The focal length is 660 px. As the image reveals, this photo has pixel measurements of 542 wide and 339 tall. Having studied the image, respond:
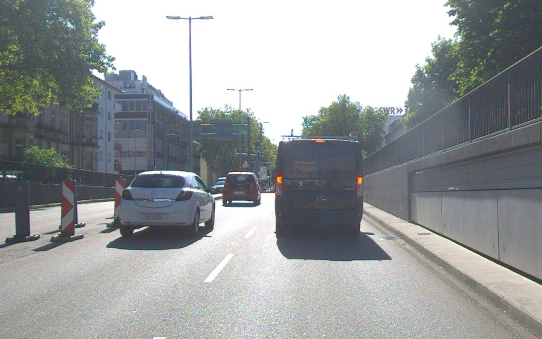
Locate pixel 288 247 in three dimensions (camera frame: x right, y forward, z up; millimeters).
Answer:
(352, 13143, -1492)

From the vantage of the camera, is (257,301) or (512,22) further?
(512,22)

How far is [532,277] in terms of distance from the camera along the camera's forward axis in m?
8.16

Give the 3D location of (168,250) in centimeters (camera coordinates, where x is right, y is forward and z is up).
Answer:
(-194, 1265, -146)

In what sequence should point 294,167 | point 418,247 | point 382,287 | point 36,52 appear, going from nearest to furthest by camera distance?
point 382,287 → point 418,247 → point 294,167 → point 36,52

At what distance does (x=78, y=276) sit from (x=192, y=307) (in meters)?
2.82

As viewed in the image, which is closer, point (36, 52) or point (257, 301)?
point (257, 301)

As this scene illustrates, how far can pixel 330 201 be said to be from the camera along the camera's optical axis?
14.4m

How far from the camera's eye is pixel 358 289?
8.44 metres

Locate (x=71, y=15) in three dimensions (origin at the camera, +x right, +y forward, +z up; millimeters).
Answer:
(-12003, 40584, 8855)

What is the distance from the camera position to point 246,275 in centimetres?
963

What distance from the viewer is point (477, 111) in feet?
38.4

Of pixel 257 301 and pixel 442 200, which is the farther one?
pixel 442 200

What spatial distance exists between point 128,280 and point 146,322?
2525mm

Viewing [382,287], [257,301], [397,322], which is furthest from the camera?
[382,287]

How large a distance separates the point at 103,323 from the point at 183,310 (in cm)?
86

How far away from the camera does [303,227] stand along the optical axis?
1526cm

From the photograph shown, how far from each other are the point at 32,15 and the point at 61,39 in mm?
6011

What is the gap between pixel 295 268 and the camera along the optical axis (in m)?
10.3

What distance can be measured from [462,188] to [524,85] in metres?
3.06

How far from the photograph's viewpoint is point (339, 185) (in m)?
14.4

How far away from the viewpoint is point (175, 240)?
14254 millimetres

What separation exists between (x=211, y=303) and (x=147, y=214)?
6.43 metres
